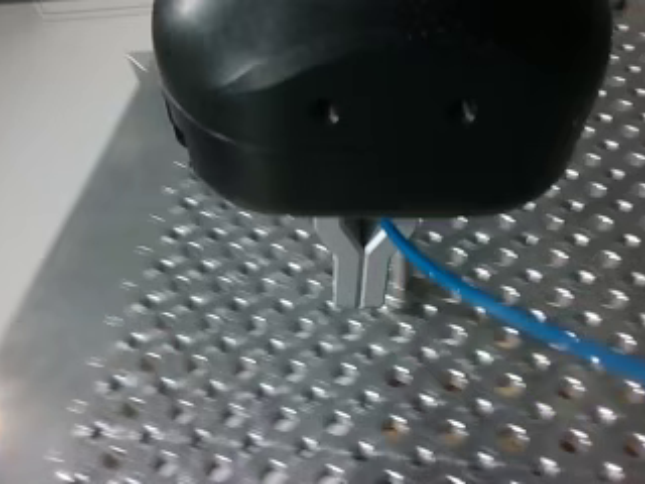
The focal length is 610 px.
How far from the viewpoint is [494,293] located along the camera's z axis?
24.8cm

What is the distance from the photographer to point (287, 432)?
0.722 feet

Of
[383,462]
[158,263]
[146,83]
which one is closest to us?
[383,462]

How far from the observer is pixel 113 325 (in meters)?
0.26

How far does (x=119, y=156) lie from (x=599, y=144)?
0.25 meters

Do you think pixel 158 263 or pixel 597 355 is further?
pixel 158 263

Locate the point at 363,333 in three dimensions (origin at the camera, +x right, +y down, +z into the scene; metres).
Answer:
(0.017, 0.037, 0.244)

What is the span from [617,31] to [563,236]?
0.16 metres

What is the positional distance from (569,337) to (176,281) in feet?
0.54

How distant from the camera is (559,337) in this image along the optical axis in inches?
8.93

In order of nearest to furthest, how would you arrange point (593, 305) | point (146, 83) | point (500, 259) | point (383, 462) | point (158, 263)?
point (383, 462) → point (593, 305) → point (500, 259) → point (158, 263) → point (146, 83)

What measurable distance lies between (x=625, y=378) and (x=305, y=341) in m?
0.12

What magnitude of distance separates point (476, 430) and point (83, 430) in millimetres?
145

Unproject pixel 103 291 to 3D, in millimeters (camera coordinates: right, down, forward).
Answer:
(-98, 22, 275)

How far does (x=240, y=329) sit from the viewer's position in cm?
25.2

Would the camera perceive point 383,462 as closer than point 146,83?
Yes

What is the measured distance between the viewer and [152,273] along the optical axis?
27.9cm

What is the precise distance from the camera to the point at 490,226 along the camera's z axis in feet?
0.89

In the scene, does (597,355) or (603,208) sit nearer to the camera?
(597,355)

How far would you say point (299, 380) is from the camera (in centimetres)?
23.3

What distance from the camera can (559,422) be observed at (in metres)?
0.21

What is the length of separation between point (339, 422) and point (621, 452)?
3.72 inches

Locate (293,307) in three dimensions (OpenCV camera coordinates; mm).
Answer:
(-12, 28, 256)
